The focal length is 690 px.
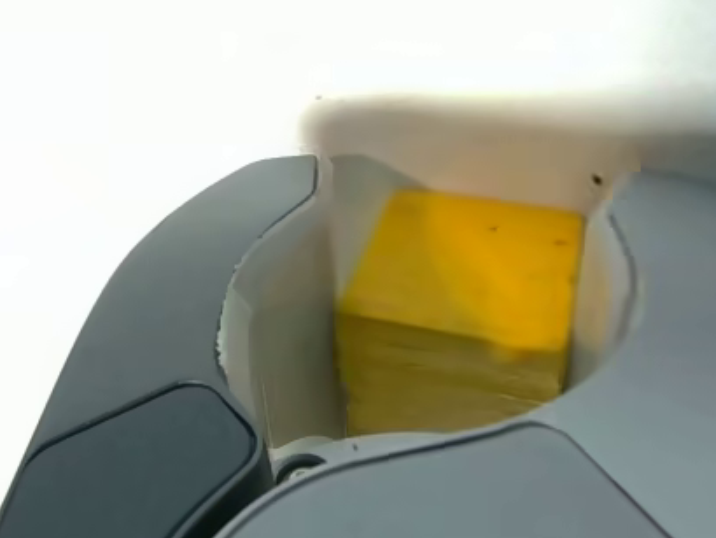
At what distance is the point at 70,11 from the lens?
0.140 meters

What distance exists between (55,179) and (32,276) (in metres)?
0.048

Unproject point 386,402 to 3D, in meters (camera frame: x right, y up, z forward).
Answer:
(0.005, -0.023, 0.123)

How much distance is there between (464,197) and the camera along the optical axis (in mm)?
137

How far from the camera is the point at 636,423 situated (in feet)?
0.210

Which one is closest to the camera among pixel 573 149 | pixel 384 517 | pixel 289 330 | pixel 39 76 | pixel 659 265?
pixel 384 517

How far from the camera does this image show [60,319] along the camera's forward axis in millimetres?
220

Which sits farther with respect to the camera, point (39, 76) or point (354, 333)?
point (39, 76)

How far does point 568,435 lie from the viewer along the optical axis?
0.063m

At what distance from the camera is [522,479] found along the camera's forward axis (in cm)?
6.0

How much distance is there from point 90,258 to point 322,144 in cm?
9.2

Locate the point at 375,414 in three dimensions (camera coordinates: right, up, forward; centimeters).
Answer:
(0.3, -2.6, 12.5)

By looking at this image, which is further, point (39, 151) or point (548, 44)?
point (39, 151)

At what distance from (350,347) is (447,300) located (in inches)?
0.72

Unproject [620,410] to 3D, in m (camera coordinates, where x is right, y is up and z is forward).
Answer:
(0.024, -0.013, 0.065)

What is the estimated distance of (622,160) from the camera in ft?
0.400

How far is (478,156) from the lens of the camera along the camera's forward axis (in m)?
0.131

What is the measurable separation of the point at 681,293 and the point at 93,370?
67 millimetres

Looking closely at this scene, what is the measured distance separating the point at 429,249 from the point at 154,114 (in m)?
0.072

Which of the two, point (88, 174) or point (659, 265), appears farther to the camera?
point (88, 174)

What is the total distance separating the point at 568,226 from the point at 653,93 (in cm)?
2.7

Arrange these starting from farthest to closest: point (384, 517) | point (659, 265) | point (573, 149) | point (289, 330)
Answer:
point (573, 149) > point (289, 330) > point (659, 265) > point (384, 517)

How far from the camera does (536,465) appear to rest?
0.061m
